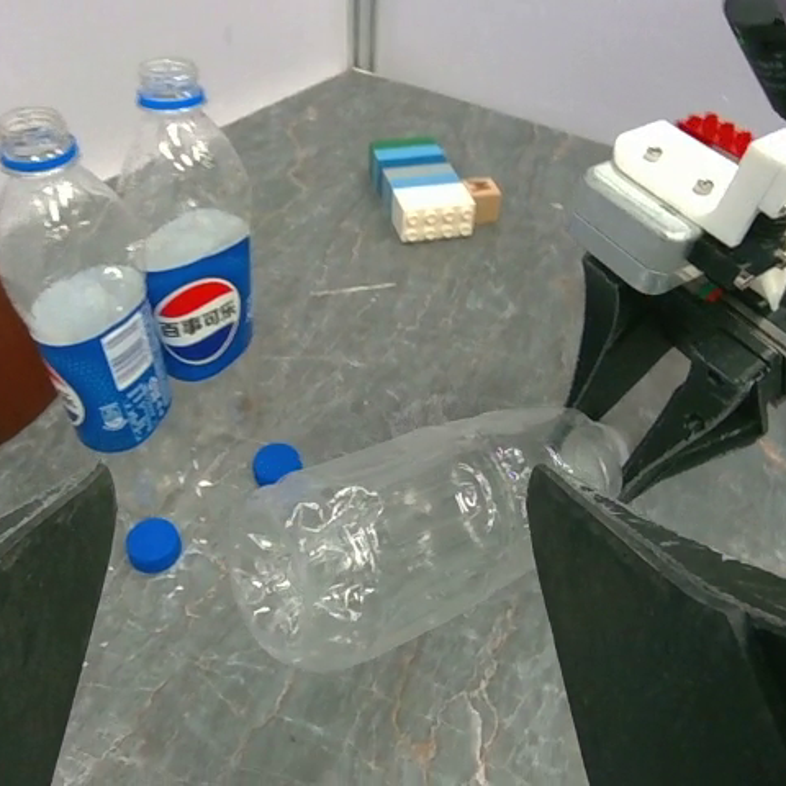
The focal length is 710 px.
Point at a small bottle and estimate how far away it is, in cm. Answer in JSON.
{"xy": [66, 233], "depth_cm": 29.4}
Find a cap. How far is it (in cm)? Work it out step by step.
Pixel: (153, 539)
Opposite edges: (153, 518), (153, 572)
Apparent size = 572 - 518 = 54 px
Physical size ≈ 3.1 cm
Distance from the camera = focal length * physical size / apparent size = 710 * 3.1 / 54 = 40.8 cm
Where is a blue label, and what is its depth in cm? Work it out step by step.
Pixel: (108, 377)
Opposite edges: (65, 405), (163, 364)
Apparent size = sqrt((163 - 65)^2 + (405 - 364)^2) = 106 px
Physical size ≈ 5.3 cm
Distance from the camera = focal length * physical size / apparent size = 710 * 5.3 / 106 = 35.5 cm
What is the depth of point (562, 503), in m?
0.13
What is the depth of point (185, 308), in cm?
37.6
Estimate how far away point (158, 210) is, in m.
0.34
